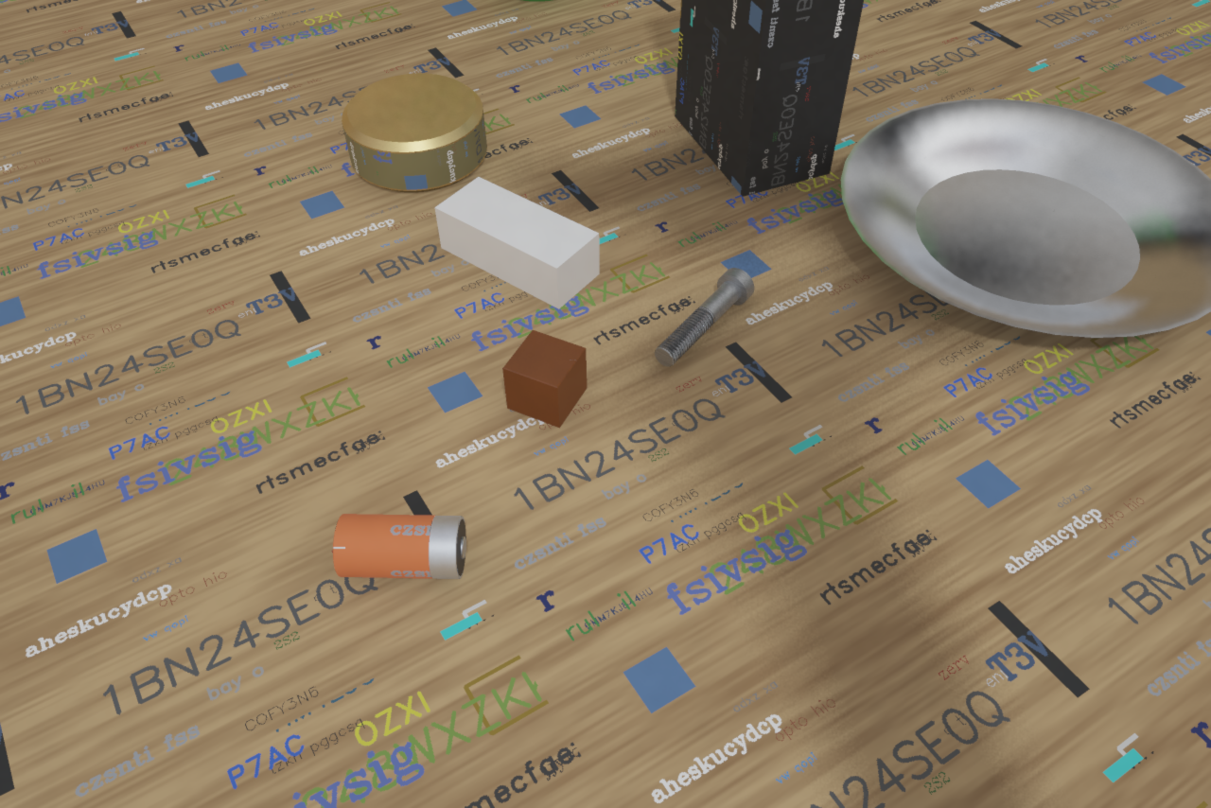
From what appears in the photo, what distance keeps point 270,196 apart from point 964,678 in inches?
18.21

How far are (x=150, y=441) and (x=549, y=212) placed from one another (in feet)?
0.76

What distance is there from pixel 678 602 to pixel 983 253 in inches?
11.14

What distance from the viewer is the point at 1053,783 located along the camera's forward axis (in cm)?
35.4

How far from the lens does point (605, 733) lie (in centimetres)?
36.7

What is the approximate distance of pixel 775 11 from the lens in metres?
0.51

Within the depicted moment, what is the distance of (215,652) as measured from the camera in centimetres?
39.0

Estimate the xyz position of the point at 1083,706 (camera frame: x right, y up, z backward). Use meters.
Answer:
(0.182, -0.115, -0.373)

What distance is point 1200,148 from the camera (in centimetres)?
62.1

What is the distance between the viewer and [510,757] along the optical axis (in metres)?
0.36

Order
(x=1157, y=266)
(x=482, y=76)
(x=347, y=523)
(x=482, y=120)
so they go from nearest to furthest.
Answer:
1. (x=347, y=523)
2. (x=1157, y=266)
3. (x=482, y=120)
4. (x=482, y=76)

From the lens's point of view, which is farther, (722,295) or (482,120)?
(482,120)

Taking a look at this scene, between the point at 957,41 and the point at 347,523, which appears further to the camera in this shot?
the point at 957,41

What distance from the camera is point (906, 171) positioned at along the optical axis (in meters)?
0.59

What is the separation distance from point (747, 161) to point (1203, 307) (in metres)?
0.25

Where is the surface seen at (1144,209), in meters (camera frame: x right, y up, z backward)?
(0.310, 0.112, -0.565)

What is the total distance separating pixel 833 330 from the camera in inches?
20.13
